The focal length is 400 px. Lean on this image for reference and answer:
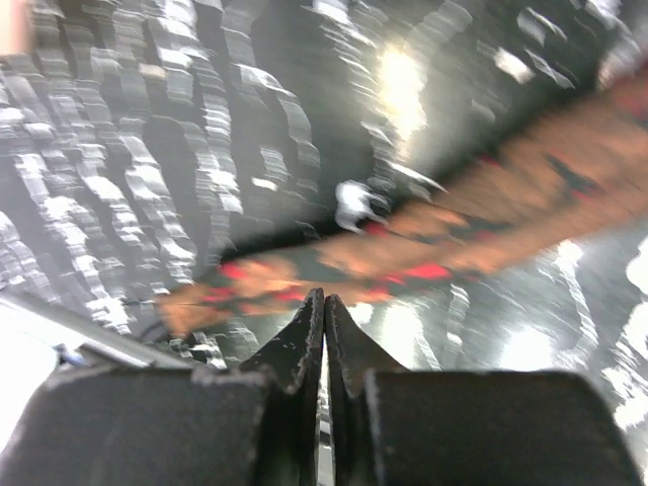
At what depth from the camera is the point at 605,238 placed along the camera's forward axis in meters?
0.160

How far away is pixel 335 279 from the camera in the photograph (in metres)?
0.226

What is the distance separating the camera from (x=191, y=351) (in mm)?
378

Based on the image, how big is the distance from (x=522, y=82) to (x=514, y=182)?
0.037 metres

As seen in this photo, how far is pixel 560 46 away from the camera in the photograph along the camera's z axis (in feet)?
0.447

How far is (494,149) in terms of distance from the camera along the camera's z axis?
0.535 feet

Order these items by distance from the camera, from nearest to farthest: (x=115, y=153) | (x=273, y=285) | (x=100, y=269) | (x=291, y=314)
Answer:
(x=291, y=314), (x=273, y=285), (x=115, y=153), (x=100, y=269)

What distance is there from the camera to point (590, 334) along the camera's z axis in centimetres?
18.3

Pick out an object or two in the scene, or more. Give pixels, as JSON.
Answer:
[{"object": "blurred tie", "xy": [446, 247]}]

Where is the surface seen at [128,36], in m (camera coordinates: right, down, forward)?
(-0.114, -0.120, 0.224)

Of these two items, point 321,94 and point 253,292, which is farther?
point 253,292

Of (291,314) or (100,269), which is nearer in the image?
(291,314)

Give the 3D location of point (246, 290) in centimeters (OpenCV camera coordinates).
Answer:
(-5.5, 2.9, 26.8)

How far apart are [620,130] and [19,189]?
1.536ft

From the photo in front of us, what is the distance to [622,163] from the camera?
0.135 m

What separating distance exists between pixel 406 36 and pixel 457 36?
20 mm

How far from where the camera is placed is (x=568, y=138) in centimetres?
14.5

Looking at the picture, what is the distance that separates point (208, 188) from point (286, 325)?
17.3cm
